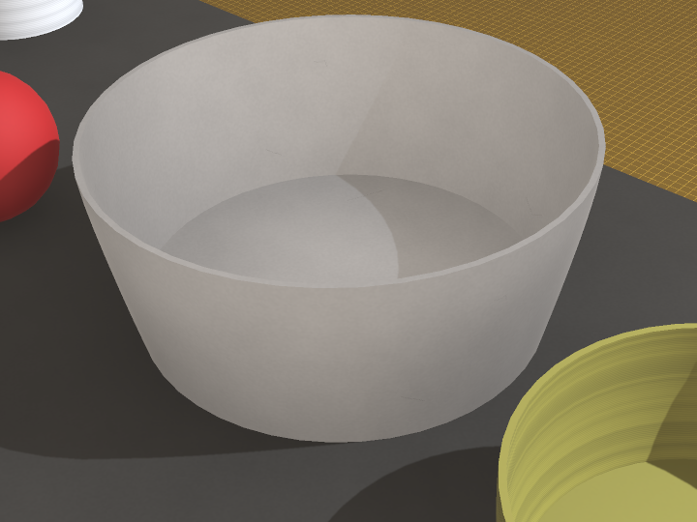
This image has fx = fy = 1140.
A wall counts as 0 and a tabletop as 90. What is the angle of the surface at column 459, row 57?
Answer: 8 deg.
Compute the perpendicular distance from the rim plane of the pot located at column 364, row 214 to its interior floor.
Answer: 4.3 cm.
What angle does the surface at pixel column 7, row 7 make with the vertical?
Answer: 0 deg.
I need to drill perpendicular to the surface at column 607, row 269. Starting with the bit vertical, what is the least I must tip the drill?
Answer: 0 deg.
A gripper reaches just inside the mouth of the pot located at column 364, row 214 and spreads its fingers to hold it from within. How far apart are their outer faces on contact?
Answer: 11.1 cm.
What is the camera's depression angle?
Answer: 37 deg.
